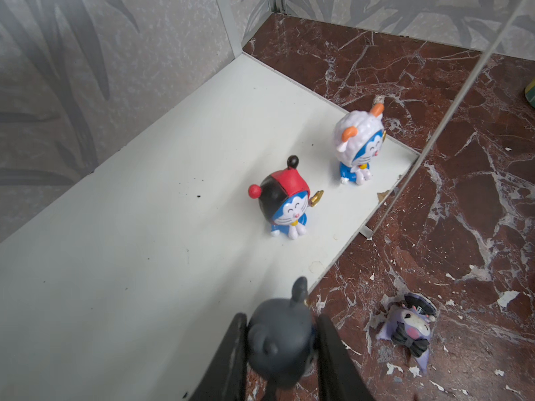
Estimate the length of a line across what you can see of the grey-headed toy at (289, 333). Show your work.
Actual size ≈ 2.5 cm
Edges: (247, 335), (315, 332)
Size in pixels = √((315 - 247)² + (335 - 332)²) = 68 px
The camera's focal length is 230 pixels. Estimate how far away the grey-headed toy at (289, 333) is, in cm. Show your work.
Depth = focal length · actual size / size in pixels = 230 · 2.5 / 68 = 8.5 cm
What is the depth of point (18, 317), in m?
0.152
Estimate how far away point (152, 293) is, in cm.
14.7
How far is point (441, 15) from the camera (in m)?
0.466
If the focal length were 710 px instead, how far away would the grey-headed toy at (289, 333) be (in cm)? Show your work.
Depth = focal length · actual size / size in pixels = 710 · 2.5 / 68 = 26.1 cm
